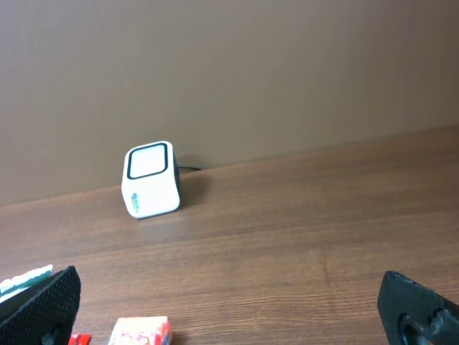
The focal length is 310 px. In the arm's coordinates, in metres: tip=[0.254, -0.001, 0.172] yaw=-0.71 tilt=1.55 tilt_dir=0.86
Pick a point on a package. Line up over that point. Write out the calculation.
Package: pixel (138, 331)
Going straight down, the gripper lands: below the picture
Gap right in the picture ≈ -0.110 m
Gap up in the picture ≈ 0.108 m
Picture right, in the arm's axes = (cos(yaw), sin(yaw)) = (cos(-0.71), sin(-0.71)) = (0.758, -0.652)
Picture up, in the arm's axes = (-sin(yaw), cos(yaw)) = (0.652, 0.758)
Move = gap right × picture right + gap up × picture up = -0.110 × (0.758, -0.652) + 0.108 × (0.652, 0.758) = (-0.013, 0.154) m
New position = tip + move = (0.254, -0.001) + (-0.013, 0.154) = (0.241, 0.153) m
Length of the move = √((-0.013)² + 0.154²) = 0.155 m
Already lined up (within 0.02 m)? 0.155 ≥ 0.02, so no
